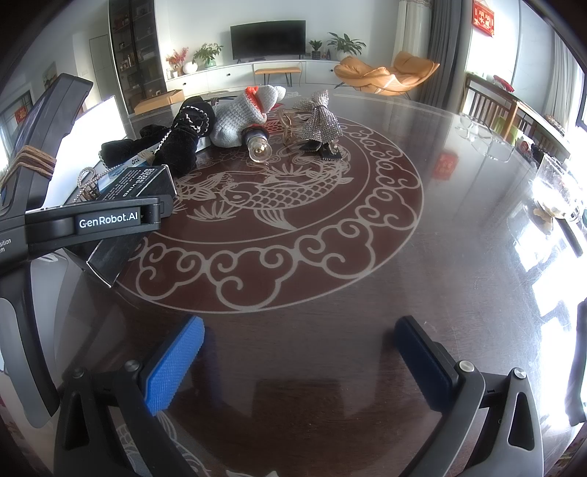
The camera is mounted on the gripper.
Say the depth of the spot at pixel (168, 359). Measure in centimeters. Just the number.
7.1
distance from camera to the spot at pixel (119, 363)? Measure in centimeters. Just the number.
9.5
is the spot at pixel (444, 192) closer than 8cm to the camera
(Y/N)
N
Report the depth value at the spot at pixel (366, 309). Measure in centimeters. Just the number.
12.1
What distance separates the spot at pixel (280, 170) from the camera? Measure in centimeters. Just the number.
20.2
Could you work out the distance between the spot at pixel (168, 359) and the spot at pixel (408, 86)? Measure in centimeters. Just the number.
223.1
